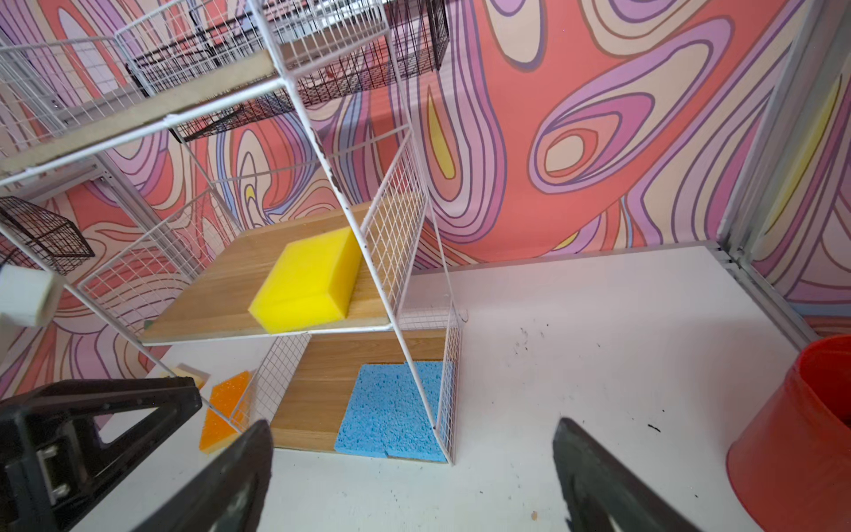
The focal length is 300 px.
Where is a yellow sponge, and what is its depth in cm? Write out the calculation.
Pixel: (302, 298)
Endpoints: (255, 297), (358, 269)
Size in the image = sqrt((358 - 255)**2 + (297 - 269)**2) = 107 px
Physical size ~ 8.4 cm
Depth = focal length * physical size / size in the image = 300 * 8.4 / 107 = 23.6 cm
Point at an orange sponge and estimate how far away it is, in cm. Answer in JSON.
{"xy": [216, 433], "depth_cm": 48.0}
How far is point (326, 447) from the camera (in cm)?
41.6
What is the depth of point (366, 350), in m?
0.523
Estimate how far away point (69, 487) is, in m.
0.158
